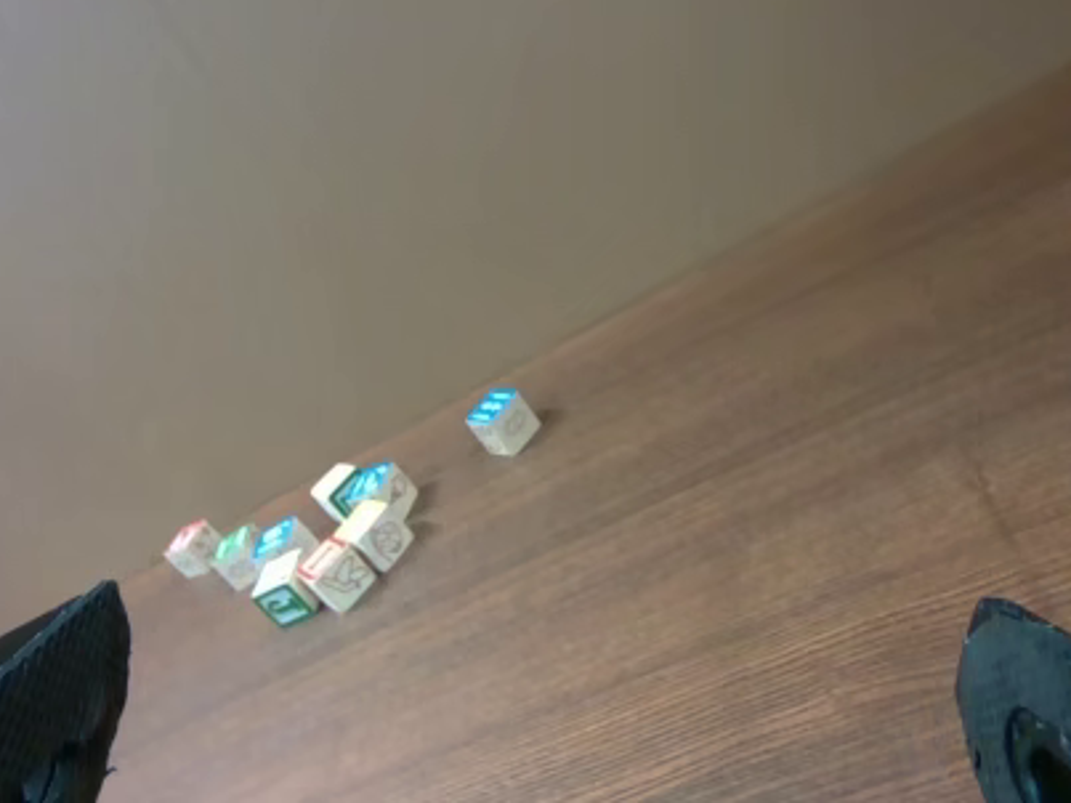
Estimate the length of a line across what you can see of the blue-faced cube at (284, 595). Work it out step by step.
Physical size: about 4.0 cm
Opposite edges: (270, 561), (295, 622)
Size in the image = sqrt((295 - 270)^2 + (622 - 561)^2) = 66 px
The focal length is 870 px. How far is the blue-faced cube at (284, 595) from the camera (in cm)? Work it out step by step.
Depth = focal length * physical size / size in the image = 870 * 4.0 / 66 = 52.7 cm
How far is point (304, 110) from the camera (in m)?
0.585
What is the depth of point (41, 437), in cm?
70.4
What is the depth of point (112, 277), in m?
0.640
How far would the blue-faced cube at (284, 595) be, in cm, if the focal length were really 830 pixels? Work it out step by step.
Depth = focal length * physical size / size in the image = 830 * 4.0 / 66 = 50.3 cm
